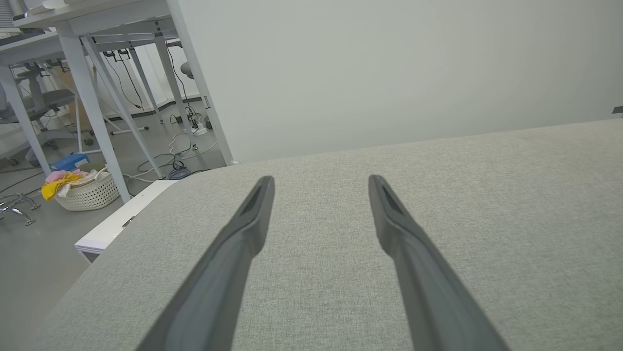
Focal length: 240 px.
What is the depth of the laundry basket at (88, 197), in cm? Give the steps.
Real size ≈ 12.7 cm
Edges: (82, 185), (95, 209)
Size in the image = √((95 − 82)² + (209 − 185)²) = 27 px
Distance from the camera = focal length × real size / size in the image = 240 × 12.7 / 27 = 112.9 cm
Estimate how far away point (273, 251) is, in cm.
26.8
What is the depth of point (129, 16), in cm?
74.0
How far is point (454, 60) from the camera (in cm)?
58.1
